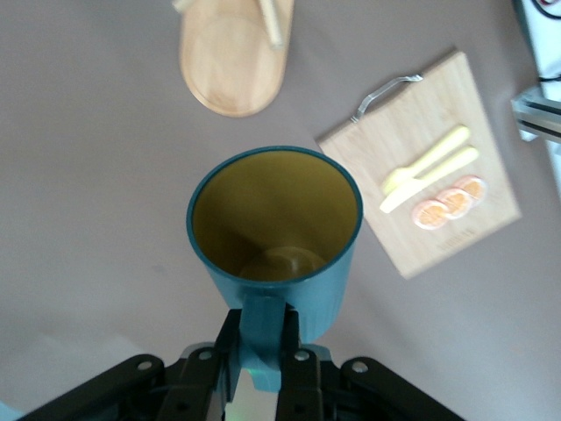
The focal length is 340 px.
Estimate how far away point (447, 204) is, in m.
0.589
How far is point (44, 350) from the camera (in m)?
0.679
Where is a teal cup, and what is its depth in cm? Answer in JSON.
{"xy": [275, 214], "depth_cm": 21.6}
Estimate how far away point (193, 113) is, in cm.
49.3
